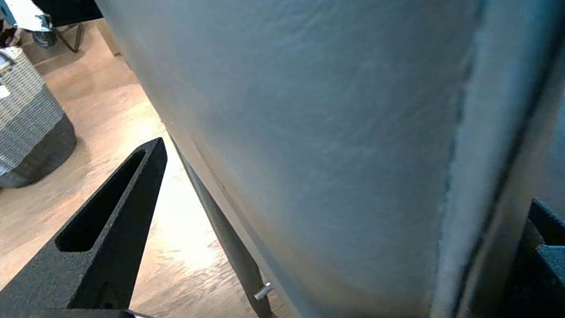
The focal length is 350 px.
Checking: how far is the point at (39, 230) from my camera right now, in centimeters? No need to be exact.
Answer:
Roughly 107 cm.
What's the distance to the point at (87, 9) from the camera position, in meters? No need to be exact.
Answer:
Roughly 0.38 m.
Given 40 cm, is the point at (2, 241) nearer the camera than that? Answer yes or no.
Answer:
No.
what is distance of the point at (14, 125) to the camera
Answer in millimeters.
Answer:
Roughly 1140 mm.
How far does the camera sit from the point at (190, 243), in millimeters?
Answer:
Roughly 906 mm.
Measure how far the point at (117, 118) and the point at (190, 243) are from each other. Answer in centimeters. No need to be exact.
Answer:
Roughly 81 cm.
